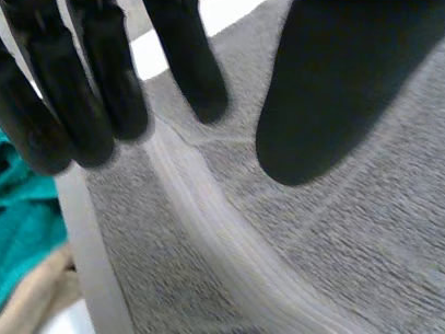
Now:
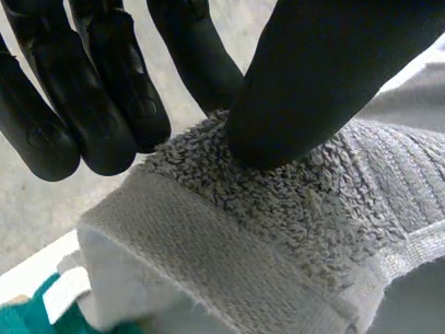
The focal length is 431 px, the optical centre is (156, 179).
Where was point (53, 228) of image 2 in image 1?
hidden
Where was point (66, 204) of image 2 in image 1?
hidden
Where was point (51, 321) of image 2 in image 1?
hidden
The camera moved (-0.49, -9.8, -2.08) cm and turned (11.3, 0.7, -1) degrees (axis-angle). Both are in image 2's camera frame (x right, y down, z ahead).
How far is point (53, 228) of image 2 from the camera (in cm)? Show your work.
Match in image 1: hidden, so can't triangulate
Depth ≈ 66.5 cm
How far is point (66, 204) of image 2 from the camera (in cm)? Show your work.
Match in image 1: hidden, so can't triangulate
Depth ≈ 66.5 cm
